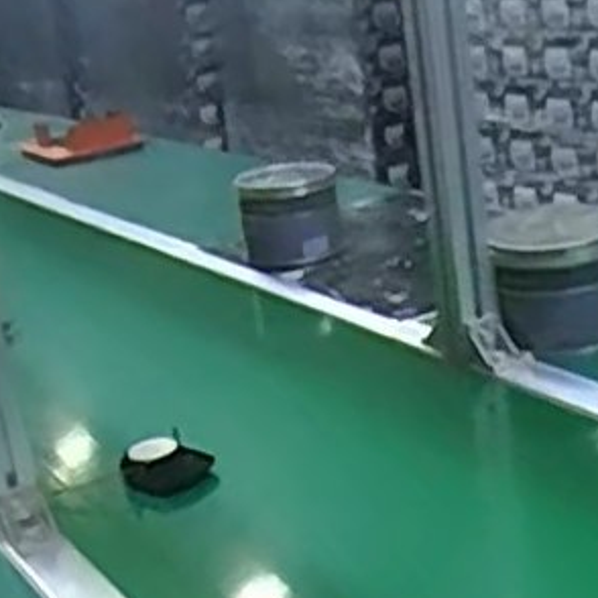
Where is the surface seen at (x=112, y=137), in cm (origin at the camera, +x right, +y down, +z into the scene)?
(-34.5, -30.0, 233.4)

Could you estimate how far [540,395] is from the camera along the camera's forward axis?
1125mm

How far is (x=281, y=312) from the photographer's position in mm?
1586

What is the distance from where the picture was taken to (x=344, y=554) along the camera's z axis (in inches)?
70.99

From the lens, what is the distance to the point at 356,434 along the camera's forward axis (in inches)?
66.61

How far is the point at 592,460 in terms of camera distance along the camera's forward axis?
1205 millimetres

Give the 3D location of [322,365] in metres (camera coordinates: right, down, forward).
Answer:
(0.031, 0.088, 1.623)

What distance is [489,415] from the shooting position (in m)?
1.15

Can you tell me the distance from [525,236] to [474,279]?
2.44 inches

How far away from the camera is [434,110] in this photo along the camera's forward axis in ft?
3.52

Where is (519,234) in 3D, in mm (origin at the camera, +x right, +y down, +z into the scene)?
(204, -59, 1136)

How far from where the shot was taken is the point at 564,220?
44.71 inches

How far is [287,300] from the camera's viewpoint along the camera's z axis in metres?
1.53
